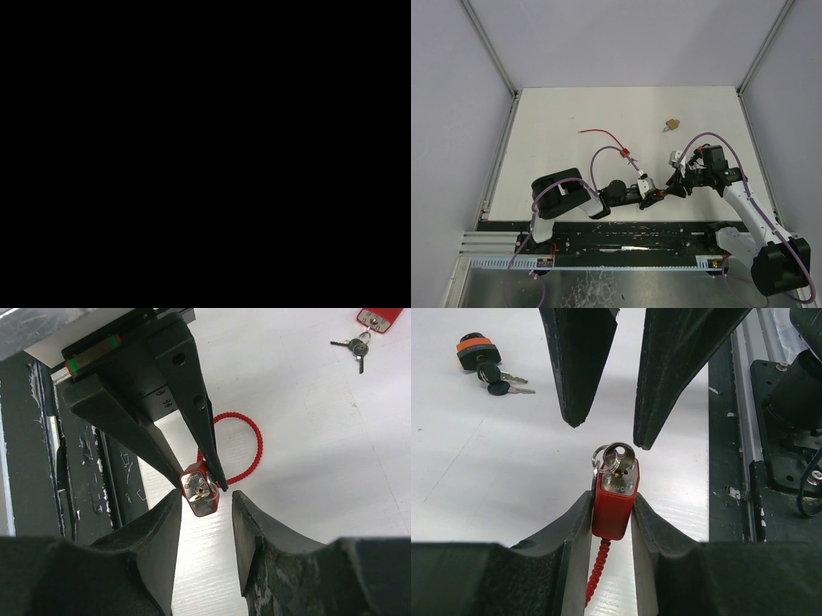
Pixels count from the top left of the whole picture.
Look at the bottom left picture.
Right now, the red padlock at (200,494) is 15 mm from the gripper tips.
